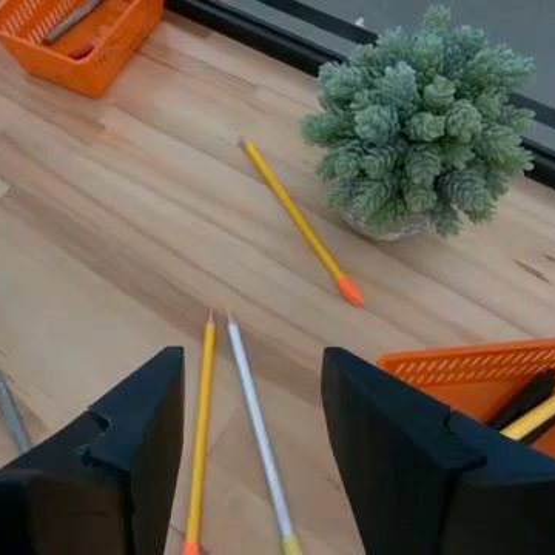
From the viewpoint of someone looking back toward the camera, is the plant on their right or left?
Options: left | right

left

To get the plant centred in the shot as soon as possible, should the camera turn right or left?
Options: left | right

right

